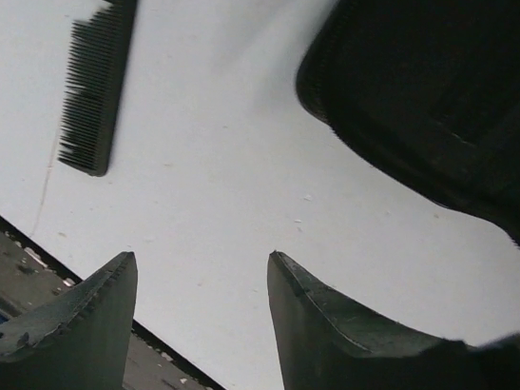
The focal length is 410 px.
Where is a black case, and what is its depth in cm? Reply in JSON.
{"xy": [450, 76], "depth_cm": 15.9}
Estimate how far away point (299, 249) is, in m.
0.213
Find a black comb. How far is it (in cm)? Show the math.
Location: (103, 35)
Edges: (68, 72), (123, 81)
Span in pixels = sqrt((123 - 68)**2 + (81 - 72)**2) = 56 px
Real span ~ 2.6 cm
Distance from the camera = focal length * real span / span in pixels = 410 * 2.6 / 56 = 19.0 cm
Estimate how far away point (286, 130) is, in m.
0.188
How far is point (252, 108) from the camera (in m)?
0.186
